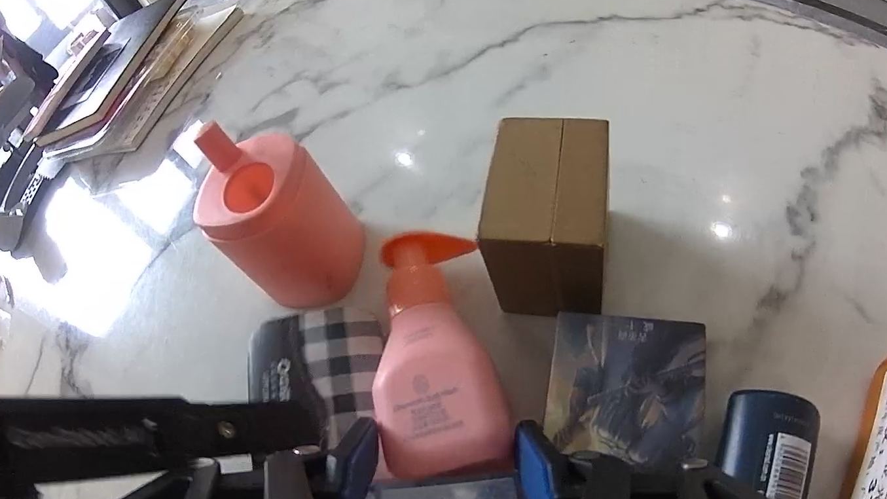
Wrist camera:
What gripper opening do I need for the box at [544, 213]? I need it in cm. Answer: 4.2cm
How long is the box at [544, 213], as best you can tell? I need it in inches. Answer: 3.1in
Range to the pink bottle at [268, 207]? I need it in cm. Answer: 17.8cm
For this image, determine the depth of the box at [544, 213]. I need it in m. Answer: 0.158m
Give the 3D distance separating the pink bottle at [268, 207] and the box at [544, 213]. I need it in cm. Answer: 10.4cm
